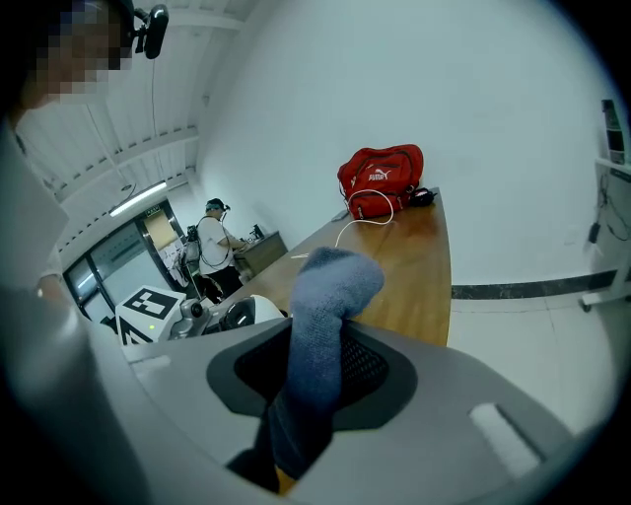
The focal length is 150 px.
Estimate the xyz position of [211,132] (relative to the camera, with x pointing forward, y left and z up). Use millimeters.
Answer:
(1489, 1456, 1604)

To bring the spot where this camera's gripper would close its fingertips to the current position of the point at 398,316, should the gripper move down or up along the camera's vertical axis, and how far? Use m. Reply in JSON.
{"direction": "down", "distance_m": 0.035}

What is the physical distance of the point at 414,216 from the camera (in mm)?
421

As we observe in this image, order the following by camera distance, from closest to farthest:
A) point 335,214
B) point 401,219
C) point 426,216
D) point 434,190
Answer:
point 426,216
point 401,219
point 434,190
point 335,214

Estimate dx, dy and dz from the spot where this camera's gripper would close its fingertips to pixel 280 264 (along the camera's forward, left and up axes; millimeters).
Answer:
(463, 135, -9)

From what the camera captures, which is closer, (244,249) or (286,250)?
(244,249)

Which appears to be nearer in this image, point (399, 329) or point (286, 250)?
point (399, 329)

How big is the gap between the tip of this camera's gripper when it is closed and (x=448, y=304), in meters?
0.176

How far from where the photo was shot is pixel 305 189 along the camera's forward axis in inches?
44.05

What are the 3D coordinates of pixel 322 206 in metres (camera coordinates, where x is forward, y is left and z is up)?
(1.100, -0.043, 0.319)

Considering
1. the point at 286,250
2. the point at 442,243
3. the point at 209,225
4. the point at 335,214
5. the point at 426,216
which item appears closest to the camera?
the point at 442,243

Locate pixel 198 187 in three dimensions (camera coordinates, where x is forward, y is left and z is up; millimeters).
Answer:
(2759, 2713, 1400)

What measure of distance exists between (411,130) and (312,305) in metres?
0.853

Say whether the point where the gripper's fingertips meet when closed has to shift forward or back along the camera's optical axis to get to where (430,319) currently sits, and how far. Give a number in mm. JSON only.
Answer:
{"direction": "forward", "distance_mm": 38}

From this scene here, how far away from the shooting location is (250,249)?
1459 mm

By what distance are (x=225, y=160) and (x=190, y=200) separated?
223.3 cm

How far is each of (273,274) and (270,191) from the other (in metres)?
1.127

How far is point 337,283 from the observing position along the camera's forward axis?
9.4cm

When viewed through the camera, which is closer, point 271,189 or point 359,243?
point 359,243

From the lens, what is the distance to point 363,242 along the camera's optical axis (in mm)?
430

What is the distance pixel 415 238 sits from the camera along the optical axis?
313 millimetres

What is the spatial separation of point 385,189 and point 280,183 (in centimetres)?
99.8

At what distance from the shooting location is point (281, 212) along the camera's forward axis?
1.437 meters

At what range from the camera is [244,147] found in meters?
1.274

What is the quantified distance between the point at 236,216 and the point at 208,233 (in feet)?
3.164

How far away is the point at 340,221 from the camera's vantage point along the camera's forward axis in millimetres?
795

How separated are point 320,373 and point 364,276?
0.068 meters
